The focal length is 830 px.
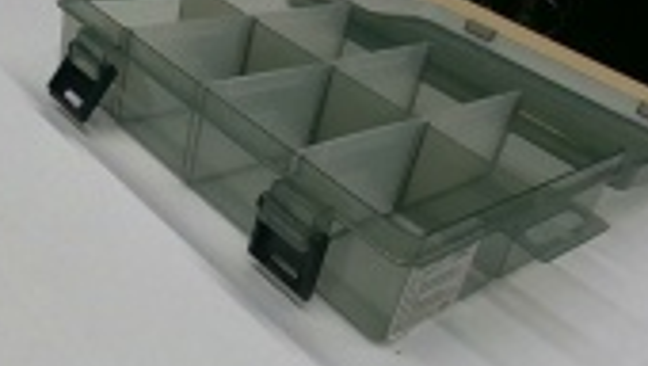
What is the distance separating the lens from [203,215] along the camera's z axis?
288mm

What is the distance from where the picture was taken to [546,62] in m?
0.482

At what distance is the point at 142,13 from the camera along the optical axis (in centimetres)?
36.4

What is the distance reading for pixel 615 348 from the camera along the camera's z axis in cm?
28.0

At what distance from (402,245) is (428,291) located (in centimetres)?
2.9

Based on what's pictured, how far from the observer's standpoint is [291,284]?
25.8cm

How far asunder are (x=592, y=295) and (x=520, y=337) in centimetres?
4.7

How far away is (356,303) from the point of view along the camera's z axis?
25.2 centimetres

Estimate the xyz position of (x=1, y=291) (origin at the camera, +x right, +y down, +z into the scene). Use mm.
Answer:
(-93, 31, 232)

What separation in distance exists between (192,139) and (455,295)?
0.339 ft

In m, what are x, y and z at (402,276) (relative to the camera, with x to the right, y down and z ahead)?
(0.021, 0.026, 0.236)

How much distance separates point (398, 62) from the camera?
1.167 ft

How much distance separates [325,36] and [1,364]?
0.752ft

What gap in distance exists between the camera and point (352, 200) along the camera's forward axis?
23.8 centimetres

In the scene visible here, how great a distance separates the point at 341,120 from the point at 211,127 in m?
0.064

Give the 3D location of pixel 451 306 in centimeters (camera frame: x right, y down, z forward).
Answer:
(4.1, 4.1, 27.9)

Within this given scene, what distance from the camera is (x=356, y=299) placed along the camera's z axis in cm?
25.1
